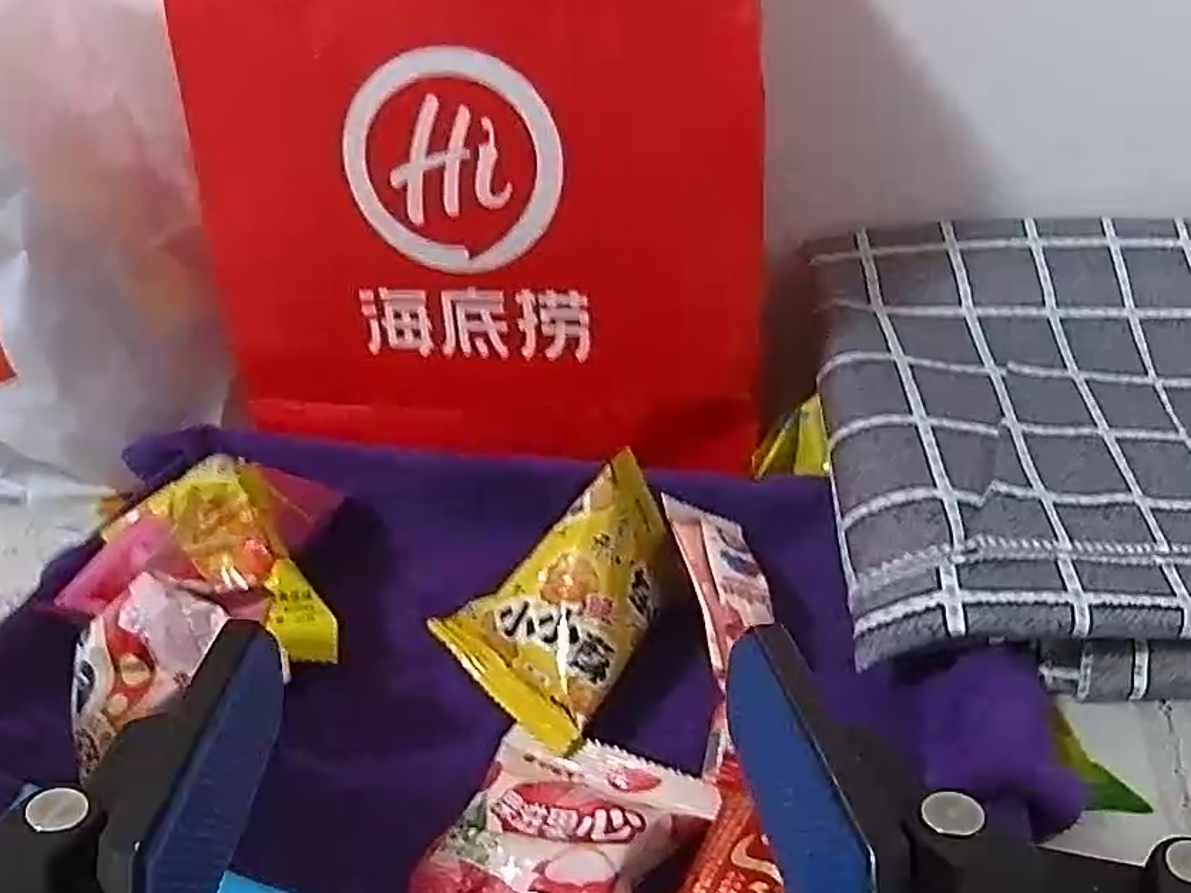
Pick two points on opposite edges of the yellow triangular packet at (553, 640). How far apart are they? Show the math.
Actual size ≈ 7.8 cm
Endpoints: (489, 698), (664, 541)
Apparent size = √((664 - 489)² + (698 - 541)²) = 235 px
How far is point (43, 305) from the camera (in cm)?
34.9
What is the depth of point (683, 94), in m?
0.277
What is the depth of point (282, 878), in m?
0.217
